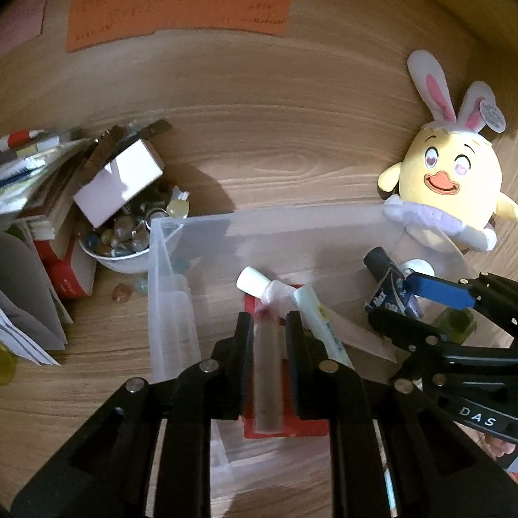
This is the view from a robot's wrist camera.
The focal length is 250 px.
Input: Planning a pinch grasp: is the white cap at (250, 281) narrower than the 1 cm finger gap? Answer yes or no.
Output: No
